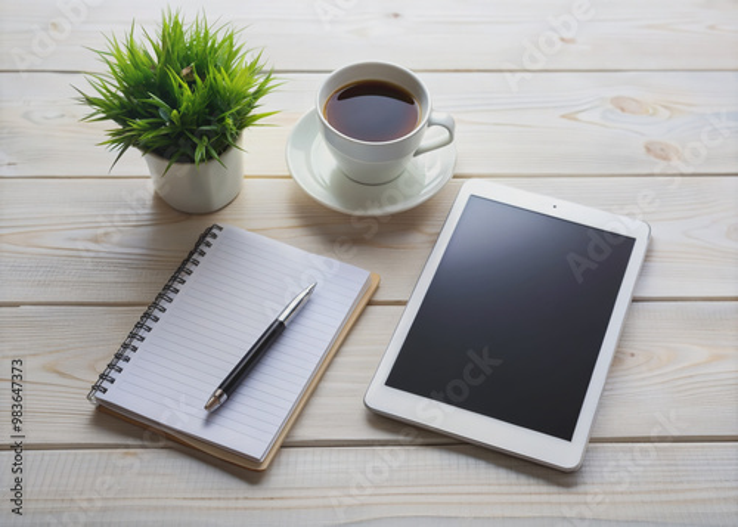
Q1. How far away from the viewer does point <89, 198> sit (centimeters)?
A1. 99.2 centimeters

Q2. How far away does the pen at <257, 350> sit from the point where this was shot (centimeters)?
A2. 89.5 centimeters

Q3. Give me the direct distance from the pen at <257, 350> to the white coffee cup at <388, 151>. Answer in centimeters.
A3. 18.6 centimeters

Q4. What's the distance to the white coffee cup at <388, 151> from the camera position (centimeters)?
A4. 94.2 centimeters

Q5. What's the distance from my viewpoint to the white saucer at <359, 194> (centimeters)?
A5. 98.6 centimeters

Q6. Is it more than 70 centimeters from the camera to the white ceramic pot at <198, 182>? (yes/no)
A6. yes

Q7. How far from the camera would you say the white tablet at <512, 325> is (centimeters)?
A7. 91.6 centimeters

